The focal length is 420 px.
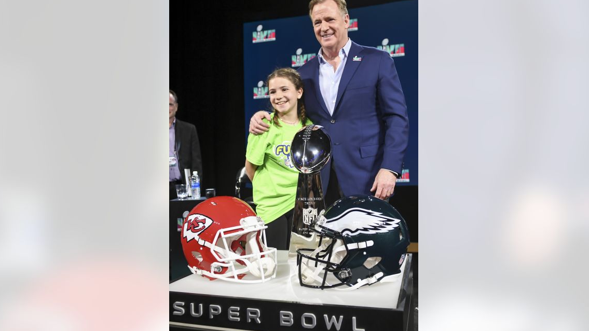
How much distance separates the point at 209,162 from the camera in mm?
2839

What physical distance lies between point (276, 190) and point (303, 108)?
0.39 m

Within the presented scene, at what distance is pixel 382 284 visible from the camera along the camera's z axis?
3.82 feet

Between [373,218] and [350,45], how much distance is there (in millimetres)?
1037

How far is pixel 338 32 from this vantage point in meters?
1.94

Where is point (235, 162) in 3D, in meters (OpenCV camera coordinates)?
(-0.38, -0.02, 2.75)

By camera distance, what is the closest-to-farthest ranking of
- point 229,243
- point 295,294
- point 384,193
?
point 295,294
point 229,243
point 384,193

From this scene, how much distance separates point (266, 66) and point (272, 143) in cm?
93

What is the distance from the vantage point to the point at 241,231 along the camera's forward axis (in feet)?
3.94

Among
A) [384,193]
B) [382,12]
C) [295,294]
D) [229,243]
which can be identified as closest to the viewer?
[295,294]

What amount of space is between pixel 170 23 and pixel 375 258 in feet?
7.91

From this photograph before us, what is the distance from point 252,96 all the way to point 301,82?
788 millimetres

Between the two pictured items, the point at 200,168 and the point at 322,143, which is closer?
the point at 322,143

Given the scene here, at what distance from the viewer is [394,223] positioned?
1.17 m

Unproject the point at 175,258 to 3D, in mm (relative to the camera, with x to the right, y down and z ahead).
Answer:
(-763, 592, 2713)

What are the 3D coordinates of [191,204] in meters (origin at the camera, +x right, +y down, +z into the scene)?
(-0.68, 0.26, 2.78)

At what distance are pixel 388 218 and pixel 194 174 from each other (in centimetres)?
196

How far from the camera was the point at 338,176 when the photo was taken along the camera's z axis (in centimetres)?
190

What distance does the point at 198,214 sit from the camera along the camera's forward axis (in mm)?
1250

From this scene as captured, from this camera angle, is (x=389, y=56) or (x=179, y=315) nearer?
(x=179, y=315)

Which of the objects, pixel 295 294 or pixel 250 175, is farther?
pixel 250 175

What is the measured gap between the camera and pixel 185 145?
2897mm

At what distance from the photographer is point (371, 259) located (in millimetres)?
1160
